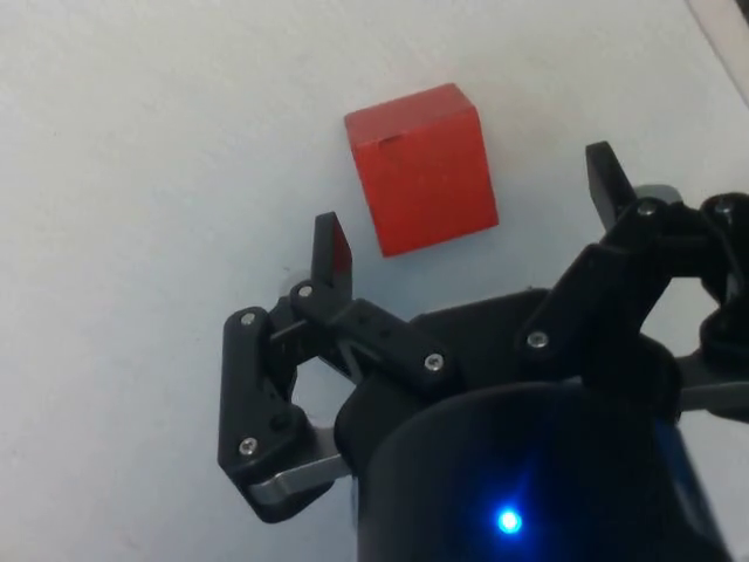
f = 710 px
I want to know how far the red cube is from the camera. No need to be exact.
275mm

Would the red cube go between two walls 110mm apart? Answer yes or no.
Yes

